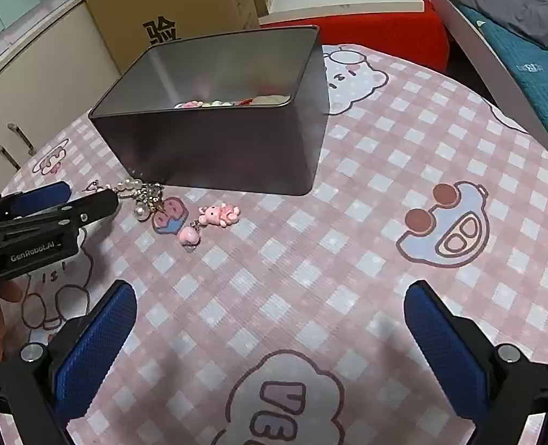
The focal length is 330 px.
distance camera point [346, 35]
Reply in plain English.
From the viewpoint of this photo, point [346, 35] is 112 centimetres away.
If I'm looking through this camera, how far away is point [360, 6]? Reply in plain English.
Along the camera's viewing axis, point [360, 6] is 106 centimetres out.
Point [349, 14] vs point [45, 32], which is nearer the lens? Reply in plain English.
From the camera's viewpoint, the closer of point [349, 14] and point [45, 32] is point [45, 32].
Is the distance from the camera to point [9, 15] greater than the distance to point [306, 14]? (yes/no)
no
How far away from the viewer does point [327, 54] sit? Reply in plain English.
From where the picture was taken, point [327, 54] is about 28 centimetres away.
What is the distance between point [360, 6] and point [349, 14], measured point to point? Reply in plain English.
Measured point to point, point [360, 6] and point [349, 14] are 6 centimetres apart.
